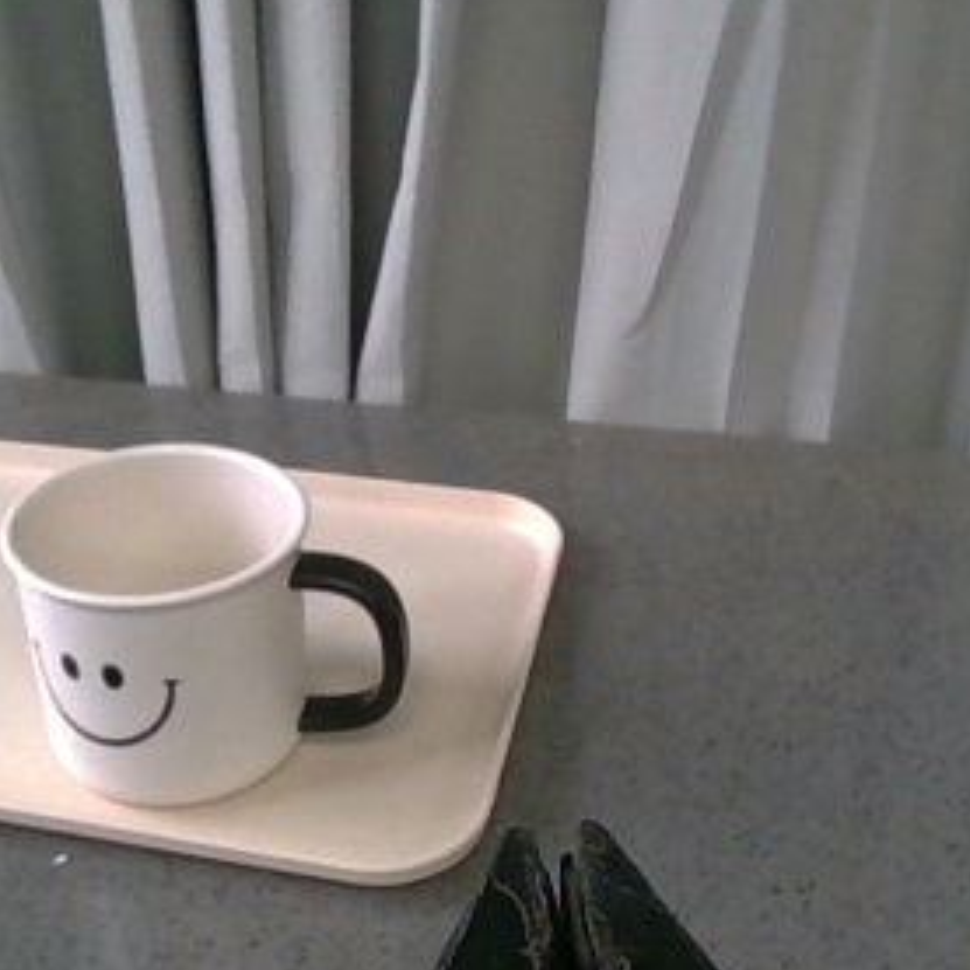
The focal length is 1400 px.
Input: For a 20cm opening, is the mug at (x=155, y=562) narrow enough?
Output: Yes.
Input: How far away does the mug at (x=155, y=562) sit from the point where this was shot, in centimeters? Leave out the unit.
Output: 49.0
